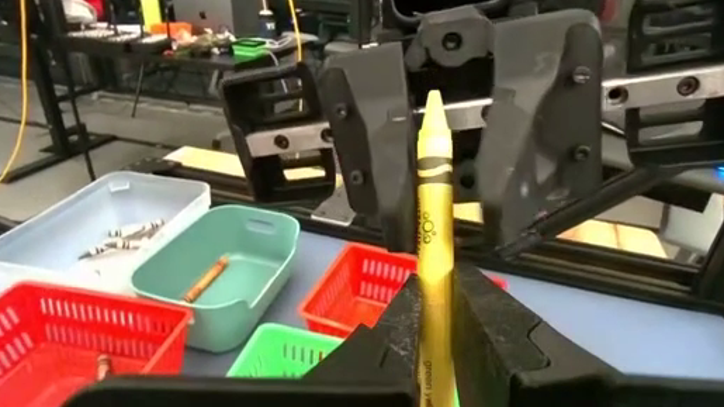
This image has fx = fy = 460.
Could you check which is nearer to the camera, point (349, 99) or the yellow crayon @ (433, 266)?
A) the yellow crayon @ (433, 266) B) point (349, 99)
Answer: A)
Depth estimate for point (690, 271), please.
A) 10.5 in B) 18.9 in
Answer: B)
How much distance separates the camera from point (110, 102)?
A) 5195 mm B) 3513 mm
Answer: B)
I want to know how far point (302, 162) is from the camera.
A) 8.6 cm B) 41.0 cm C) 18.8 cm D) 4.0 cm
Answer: C)
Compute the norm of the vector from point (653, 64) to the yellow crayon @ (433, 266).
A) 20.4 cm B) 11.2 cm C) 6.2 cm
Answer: B)
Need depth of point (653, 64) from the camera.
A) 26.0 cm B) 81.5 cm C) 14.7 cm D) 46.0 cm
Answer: C)
